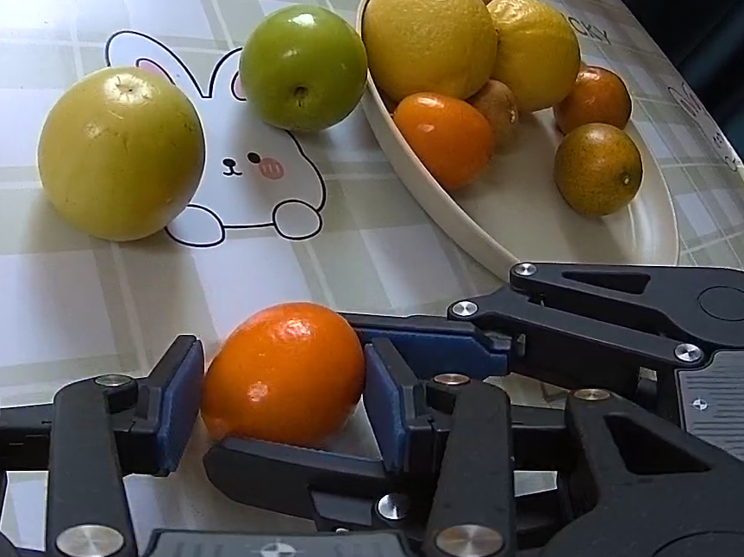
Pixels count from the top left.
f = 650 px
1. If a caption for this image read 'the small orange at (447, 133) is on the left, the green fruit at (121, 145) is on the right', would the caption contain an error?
yes
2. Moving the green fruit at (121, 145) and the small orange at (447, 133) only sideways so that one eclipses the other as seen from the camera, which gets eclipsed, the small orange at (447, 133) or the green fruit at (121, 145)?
the small orange
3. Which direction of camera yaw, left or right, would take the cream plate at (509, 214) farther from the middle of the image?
left
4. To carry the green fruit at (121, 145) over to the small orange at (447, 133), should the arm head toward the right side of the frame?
yes
